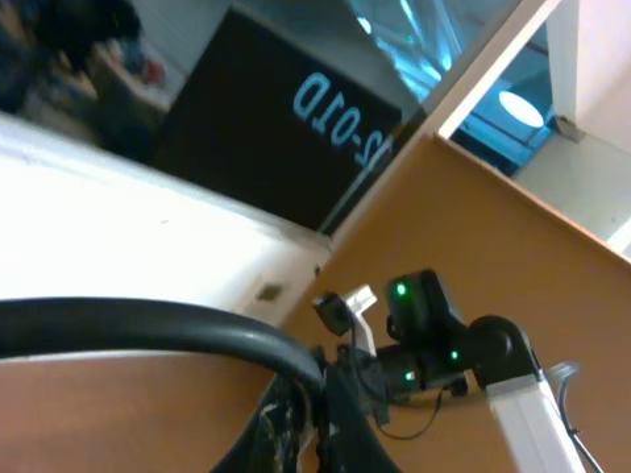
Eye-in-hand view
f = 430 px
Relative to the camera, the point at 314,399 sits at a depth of 8.0 cm.
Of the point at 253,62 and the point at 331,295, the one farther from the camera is the point at 253,62.
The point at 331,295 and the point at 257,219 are 52.5 cm apart.
